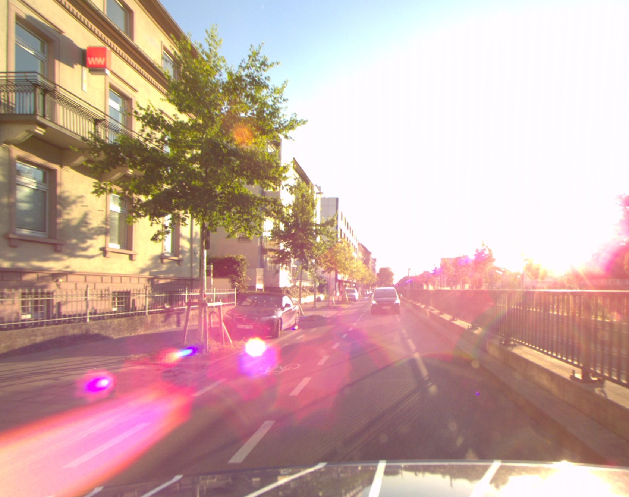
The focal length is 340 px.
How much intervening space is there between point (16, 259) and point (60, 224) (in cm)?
161

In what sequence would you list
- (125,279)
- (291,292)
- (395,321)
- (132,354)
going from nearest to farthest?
1. (132,354)
2. (125,279)
3. (395,321)
4. (291,292)

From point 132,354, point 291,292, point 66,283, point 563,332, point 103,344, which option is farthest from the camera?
point 291,292

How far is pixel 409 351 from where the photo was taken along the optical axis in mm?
8358

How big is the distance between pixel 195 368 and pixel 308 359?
94.1 inches

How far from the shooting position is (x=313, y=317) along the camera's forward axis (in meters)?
18.0

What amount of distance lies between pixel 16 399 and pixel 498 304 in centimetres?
788

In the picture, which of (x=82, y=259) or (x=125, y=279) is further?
(x=125, y=279)

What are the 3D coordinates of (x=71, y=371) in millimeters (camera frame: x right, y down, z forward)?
(-4439, 2383, 7259)

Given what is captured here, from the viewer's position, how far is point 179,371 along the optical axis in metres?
7.04

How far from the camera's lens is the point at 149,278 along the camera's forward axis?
49.6 feet

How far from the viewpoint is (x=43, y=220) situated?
37.6 feet

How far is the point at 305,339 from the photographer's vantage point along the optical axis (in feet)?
38.2

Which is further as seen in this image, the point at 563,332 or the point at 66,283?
the point at 66,283

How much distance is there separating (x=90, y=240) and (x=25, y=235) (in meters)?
1.78

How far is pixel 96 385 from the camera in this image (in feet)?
20.6

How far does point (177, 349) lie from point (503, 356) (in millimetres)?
7903

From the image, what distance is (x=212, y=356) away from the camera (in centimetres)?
826

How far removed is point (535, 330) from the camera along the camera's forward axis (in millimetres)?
4339

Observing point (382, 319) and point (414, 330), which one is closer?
point (414, 330)

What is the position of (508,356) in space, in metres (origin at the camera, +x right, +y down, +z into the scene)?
(3.38, 1.86, 5.18)

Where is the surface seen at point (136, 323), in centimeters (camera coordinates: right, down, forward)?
(-508, 230, 1120)

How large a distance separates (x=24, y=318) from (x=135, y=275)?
4020 mm
